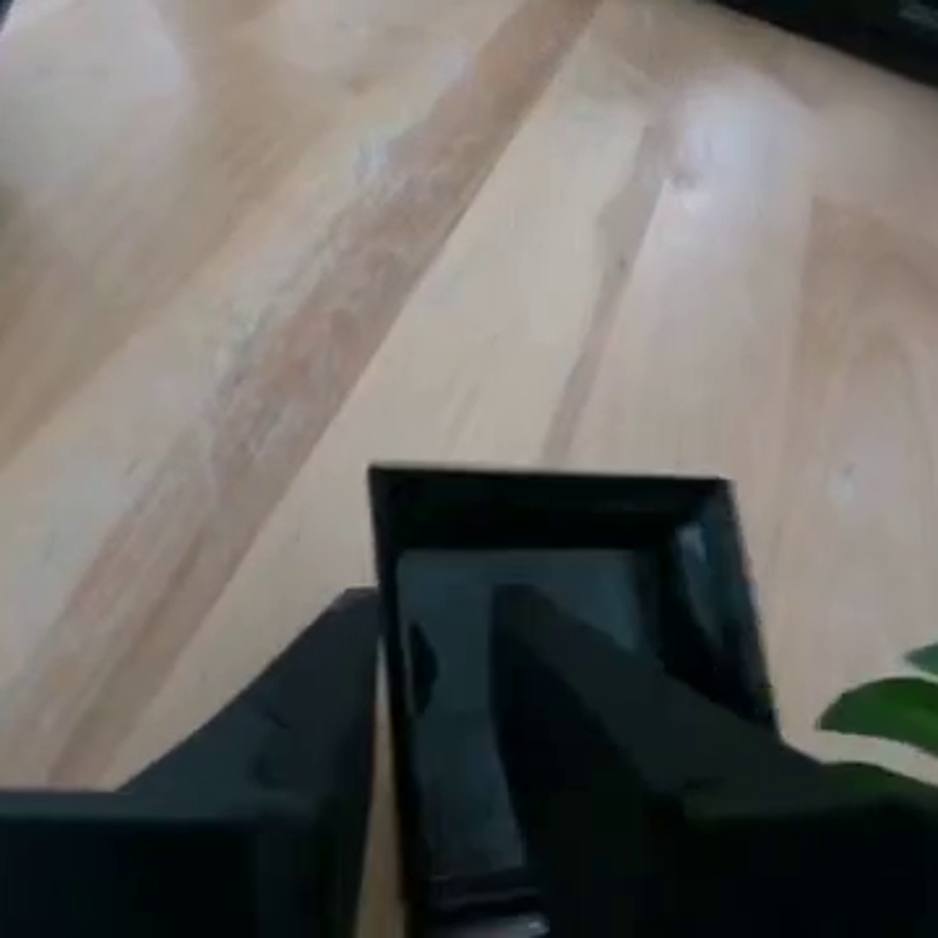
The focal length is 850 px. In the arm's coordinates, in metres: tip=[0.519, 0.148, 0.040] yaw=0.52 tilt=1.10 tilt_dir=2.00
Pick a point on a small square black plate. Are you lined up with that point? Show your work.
Small square black plate: pixel (566, 543)
Going straight down, the gripper lands at: (415, 642)
Offset right in the image ≈ 0.023 m
Offset up in the image ≈ 0.017 m
Image right, in the arm's axes = (cos(yaw), sin(yaw)) = (cos(0.52), sin(0.52)) = (0.868, 0.497)
Image up, in the arm's axes = (-sin(yaw), cos(yaw)) = (-0.497, 0.868)
Move = offset right × image right + offset up × image up = 0.023 × (0.868, 0.497) + 0.017 × (-0.497, 0.868) = (0.012, 0.026) m
Goal = tip + move = (0.519, 0.148) + (0.012, 0.026) = (0.531, 0.174) m
Length of the move = √(0.012² + 0.026²) = 0.029 m
Lined up (within 0.02 m)? 0.029 ≥ 0.02, so no
